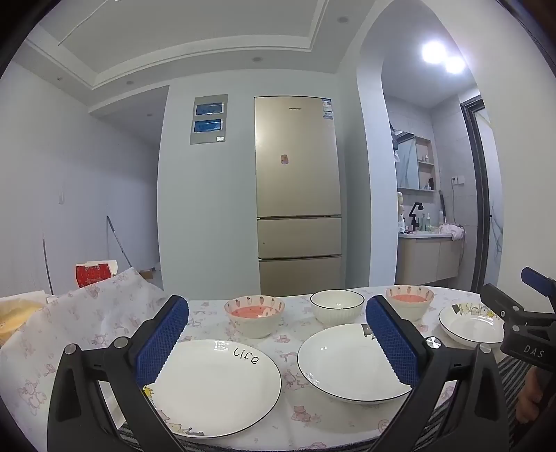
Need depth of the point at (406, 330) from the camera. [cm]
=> ~6.8 cm
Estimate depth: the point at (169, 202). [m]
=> ~1.671 m
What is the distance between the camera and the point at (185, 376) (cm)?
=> ~24.7 cm
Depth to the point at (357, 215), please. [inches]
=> ~62.7 in
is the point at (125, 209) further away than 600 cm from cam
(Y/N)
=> N
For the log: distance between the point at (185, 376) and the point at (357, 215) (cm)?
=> ~159.0 cm
